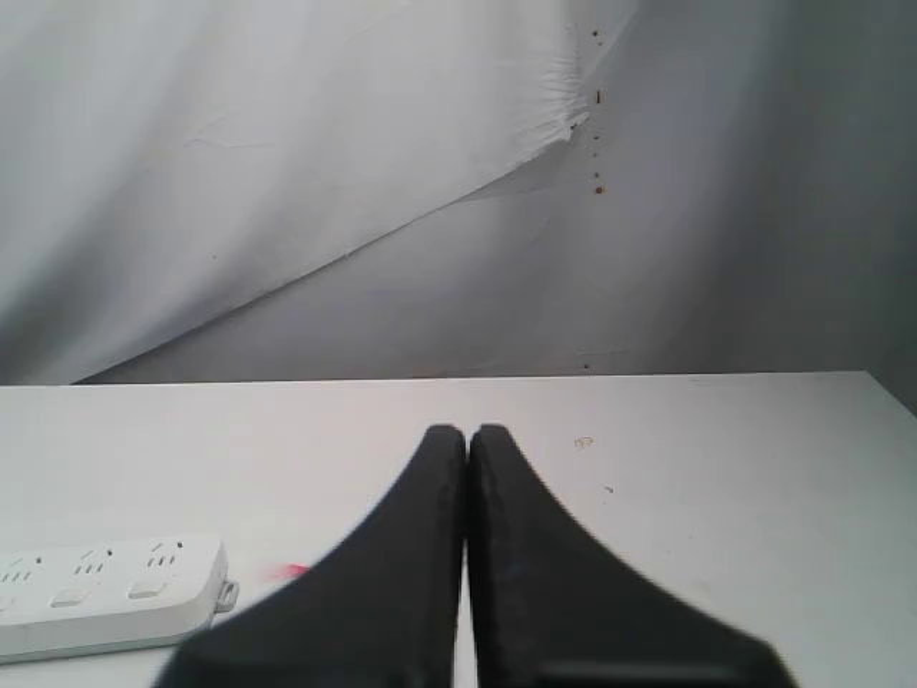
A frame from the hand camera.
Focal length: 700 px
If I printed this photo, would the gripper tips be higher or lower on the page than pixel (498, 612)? higher
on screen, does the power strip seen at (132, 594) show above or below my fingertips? below
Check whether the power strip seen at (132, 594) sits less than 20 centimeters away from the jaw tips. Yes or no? no
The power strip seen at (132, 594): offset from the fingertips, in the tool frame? left: 18.0 centimeters, down: 21.1 centimeters, forward: 21.9 centimeters
